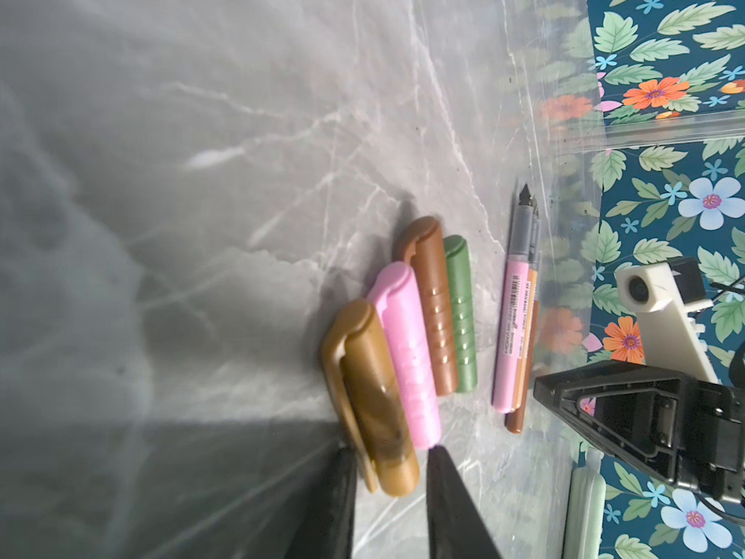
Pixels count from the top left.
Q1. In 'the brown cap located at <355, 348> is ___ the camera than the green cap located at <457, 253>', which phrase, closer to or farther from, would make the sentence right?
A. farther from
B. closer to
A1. B

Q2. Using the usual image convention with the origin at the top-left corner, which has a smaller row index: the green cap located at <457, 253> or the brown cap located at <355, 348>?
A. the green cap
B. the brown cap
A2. A

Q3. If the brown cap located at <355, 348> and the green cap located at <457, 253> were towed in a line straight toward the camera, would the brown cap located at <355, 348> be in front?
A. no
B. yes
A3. B

